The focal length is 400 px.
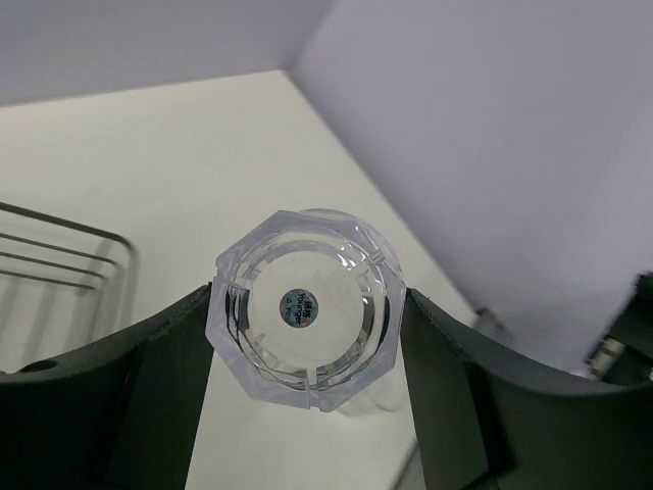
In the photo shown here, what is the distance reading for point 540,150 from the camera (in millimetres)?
714

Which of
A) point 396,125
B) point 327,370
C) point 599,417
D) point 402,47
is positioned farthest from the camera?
point 396,125

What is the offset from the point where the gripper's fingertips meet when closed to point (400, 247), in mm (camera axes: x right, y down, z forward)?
(162, -18, 679)

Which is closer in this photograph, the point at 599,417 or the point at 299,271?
the point at 599,417

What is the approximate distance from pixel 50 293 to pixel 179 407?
40.4 cm

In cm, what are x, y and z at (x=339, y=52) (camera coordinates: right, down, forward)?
(3.0, -41.3, 84.2)

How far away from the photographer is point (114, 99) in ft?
1.92

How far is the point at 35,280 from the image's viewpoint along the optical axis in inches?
16.45

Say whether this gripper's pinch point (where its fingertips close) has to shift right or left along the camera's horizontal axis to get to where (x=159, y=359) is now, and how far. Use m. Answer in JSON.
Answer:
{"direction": "left", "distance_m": 0.032}

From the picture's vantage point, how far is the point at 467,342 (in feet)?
0.30

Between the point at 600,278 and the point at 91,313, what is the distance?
0.84 meters

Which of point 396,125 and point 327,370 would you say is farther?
point 396,125

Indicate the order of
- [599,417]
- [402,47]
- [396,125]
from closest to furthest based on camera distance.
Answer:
[599,417] → [402,47] → [396,125]

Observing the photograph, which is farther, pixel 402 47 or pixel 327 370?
pixel 402 47

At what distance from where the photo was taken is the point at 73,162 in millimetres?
503

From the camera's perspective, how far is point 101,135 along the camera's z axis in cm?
54.4

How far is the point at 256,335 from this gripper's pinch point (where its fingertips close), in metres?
0.03

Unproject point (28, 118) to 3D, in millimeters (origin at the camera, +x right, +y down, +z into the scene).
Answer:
(-372, -161, 495)

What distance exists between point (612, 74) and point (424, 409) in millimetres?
732

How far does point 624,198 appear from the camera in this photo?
676 millimetres

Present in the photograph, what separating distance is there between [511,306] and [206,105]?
74.0 cm

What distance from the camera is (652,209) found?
663mm

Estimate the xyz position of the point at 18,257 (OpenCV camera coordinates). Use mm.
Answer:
(-324, 11, 418)

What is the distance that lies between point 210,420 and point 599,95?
0.75 metres

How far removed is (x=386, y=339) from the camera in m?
0.13

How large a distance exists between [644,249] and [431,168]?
404mm

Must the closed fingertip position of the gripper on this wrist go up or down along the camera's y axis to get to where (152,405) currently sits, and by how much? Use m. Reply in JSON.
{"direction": "down", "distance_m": 0.018}
